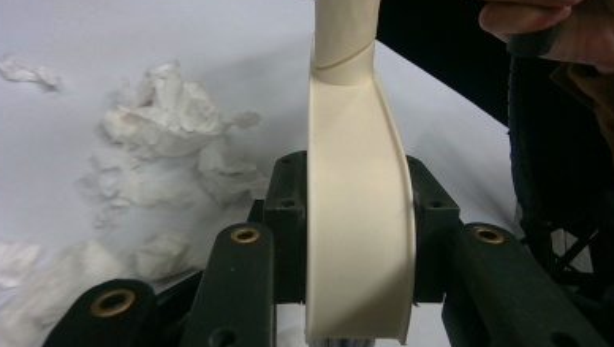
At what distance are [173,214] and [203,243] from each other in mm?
25

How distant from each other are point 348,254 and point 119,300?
0.045 meters

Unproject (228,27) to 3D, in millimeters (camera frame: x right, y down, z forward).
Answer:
(-85, -158, 371)

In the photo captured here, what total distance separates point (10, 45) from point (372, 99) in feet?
0.905

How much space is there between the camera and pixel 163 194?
0.686ft

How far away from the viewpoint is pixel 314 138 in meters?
0.090

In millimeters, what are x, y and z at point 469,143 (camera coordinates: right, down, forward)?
(194, -36, 407)

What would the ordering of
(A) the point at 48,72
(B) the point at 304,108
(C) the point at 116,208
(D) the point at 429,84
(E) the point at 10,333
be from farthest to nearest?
1. (D) the point at 429,84
2. (B) the point at 304,108
3. (A) the point at 48,72
4. (C) the point at 116,208
5. (E) the point at 10,333

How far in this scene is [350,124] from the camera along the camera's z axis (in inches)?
3.69

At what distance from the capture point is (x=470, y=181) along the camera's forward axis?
355 millimetres

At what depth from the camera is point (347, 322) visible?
0.076 meters

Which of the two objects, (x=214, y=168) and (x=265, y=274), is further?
(x=214, y=168)

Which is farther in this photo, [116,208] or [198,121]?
[198,121]

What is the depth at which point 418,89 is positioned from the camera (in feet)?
1.476

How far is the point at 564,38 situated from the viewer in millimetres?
181

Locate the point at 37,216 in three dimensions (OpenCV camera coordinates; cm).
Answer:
(-13.6, 2.2, 17.5)

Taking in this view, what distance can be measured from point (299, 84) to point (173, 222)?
202 mm

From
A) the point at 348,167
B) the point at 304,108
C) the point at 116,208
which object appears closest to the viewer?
the point at 348,167

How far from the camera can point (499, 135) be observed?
1.486 ft

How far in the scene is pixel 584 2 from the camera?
0.571 feet

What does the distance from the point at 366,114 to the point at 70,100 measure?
0.729 feet

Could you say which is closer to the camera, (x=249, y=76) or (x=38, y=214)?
(x=38, y=214)

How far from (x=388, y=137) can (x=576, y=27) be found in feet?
0.537
